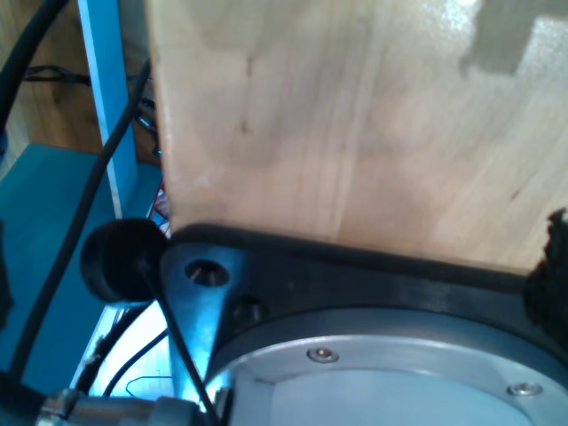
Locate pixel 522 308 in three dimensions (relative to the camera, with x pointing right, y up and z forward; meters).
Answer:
(0.060, -0.023, 0.137)

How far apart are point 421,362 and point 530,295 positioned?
0.104 feet

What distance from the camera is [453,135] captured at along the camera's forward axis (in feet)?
0.358

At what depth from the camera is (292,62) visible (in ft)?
0.335

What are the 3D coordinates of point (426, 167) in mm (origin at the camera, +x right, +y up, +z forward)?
(31, 10, 116)

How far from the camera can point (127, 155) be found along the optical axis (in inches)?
43.70

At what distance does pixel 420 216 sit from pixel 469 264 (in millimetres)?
21

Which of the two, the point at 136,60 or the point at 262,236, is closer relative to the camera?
the point at 262,236

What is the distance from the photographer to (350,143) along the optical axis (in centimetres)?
11.4

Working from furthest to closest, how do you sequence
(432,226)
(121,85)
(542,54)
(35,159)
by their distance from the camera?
(35,159), (121,85), (432,226), (542,54)

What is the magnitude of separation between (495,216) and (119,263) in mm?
98

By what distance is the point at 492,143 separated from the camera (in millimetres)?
109

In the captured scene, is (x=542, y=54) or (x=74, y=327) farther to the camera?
(x=74, y=327)

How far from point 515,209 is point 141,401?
4.66 inches

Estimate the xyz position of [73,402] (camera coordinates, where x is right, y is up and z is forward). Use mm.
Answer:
(-62, -55, 162)

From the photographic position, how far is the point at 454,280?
5.32 inches

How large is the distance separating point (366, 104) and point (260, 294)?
0.212 ft

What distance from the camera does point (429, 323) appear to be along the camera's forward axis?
14.0cm

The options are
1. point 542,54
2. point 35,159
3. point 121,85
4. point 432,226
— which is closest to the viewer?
point 542,54

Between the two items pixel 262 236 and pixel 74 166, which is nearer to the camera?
pixel 262 236

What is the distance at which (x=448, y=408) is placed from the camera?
14.0 centimetres

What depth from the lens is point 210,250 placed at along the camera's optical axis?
5.40 inches

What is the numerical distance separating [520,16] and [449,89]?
0.017 meters
